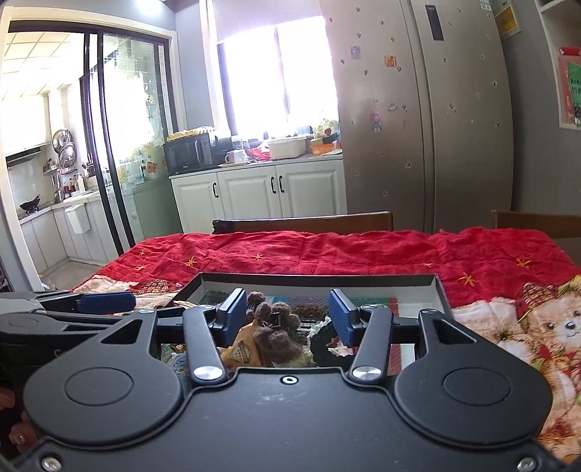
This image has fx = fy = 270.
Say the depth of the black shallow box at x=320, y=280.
Around 328 millimeters

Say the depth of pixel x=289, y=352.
Around 221 millimeters

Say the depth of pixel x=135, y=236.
Around 1912 millimeters

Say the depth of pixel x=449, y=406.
Around 39 millimeters

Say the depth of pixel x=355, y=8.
Around 939 millimeters

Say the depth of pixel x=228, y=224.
Around 700 millimeters

